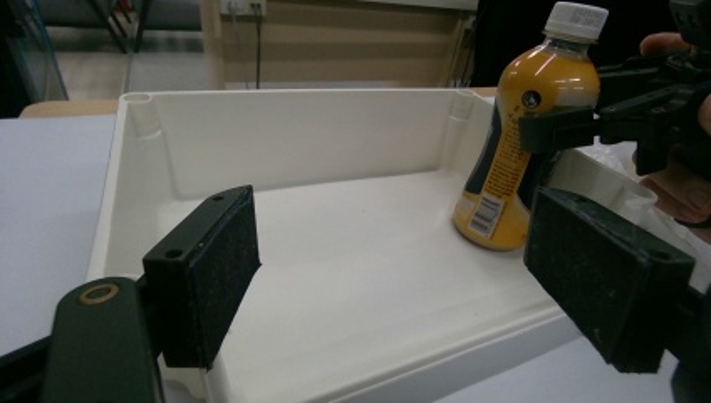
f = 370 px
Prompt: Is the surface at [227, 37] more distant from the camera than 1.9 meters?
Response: No

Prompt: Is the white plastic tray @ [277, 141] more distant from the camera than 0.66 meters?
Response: No

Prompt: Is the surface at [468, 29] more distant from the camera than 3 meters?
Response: No

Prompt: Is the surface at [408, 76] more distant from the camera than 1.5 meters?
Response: Yes

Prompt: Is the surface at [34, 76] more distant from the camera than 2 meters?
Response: No

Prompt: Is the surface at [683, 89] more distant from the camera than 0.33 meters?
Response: No

